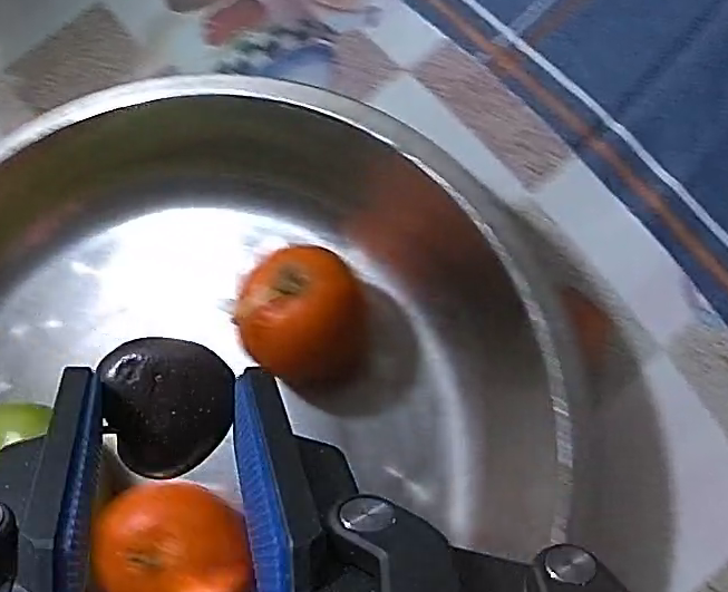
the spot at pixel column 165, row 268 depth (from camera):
21.6 cm
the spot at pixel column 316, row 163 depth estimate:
20.0 cm
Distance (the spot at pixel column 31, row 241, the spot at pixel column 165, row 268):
5.1 cm
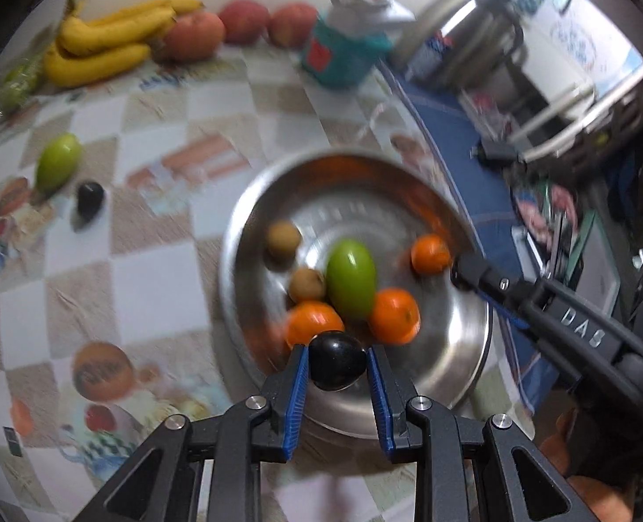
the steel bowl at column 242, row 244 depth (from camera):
16.2 cm
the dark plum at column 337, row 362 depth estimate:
11.0 cm
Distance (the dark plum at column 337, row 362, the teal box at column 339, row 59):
31.2 cm
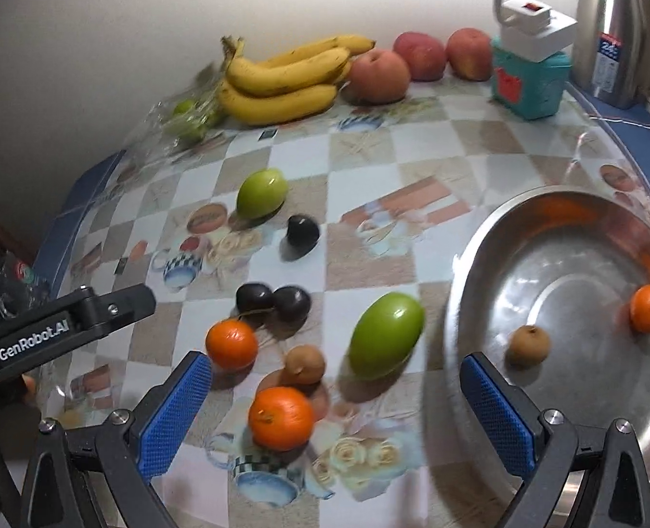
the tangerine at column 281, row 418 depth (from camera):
14.7 cm
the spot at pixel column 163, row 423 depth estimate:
6.8 cm
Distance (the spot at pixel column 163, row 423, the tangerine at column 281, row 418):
9.1 cm
